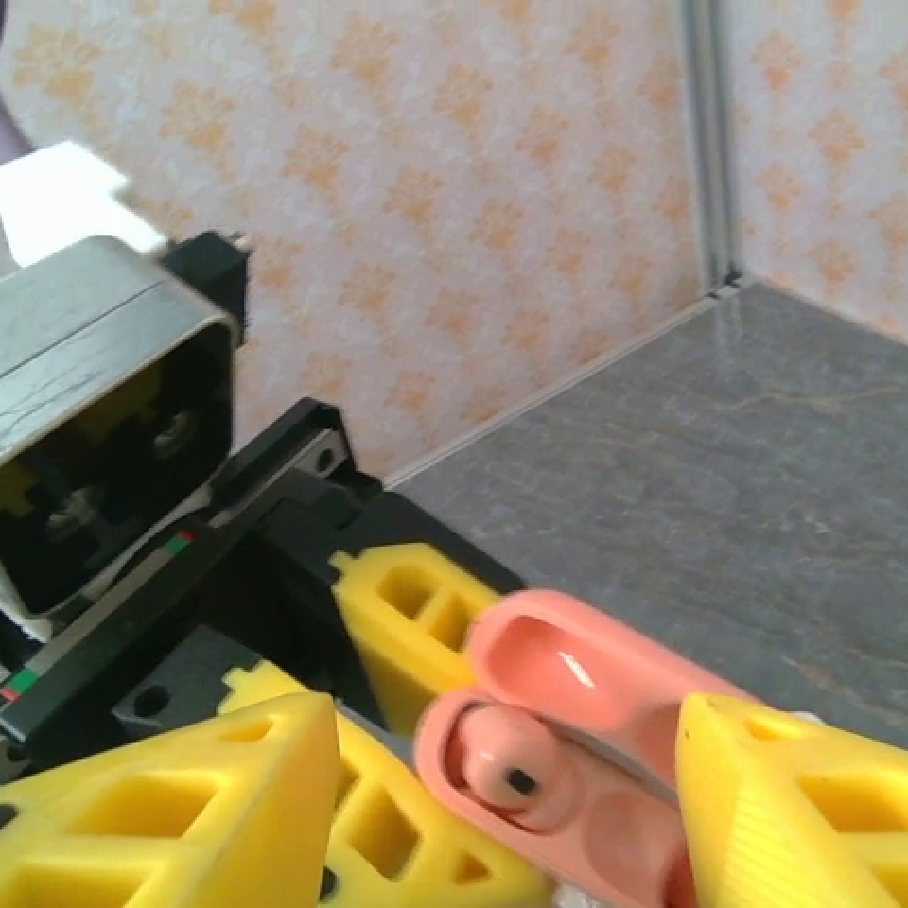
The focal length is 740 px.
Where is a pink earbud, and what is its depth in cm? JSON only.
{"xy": [517, 770], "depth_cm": 11.7}
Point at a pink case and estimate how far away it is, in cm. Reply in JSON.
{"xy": [549, 657], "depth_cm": 12.9}
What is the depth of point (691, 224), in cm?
84.7
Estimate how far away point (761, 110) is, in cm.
73.3
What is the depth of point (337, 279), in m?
0.681
